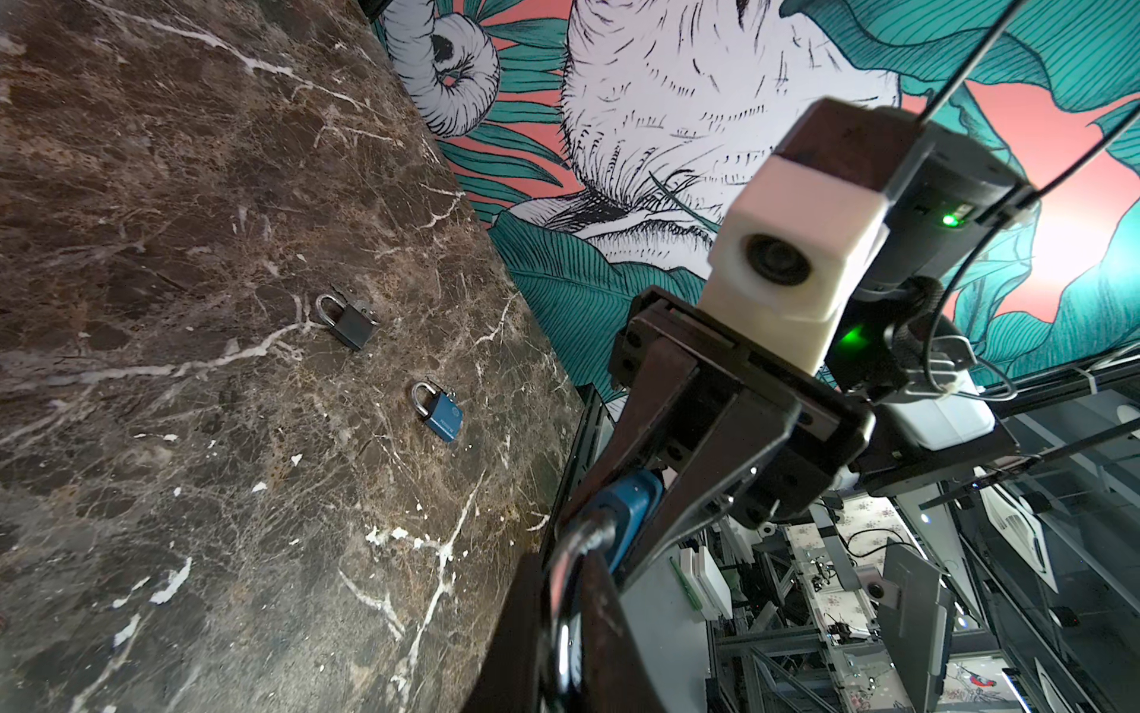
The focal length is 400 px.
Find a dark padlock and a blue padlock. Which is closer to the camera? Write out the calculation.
Dark padlock: at (354, 328), depth ≈ 35.4 cm
Blue padlock: at (441, 414), depth ≈ 40.3 cm
Comparison: 35.4 < 40.3
Closer to the camera: dark padlock
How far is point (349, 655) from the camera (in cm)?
26.4
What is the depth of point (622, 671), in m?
0.061
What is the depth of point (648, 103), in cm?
61.9
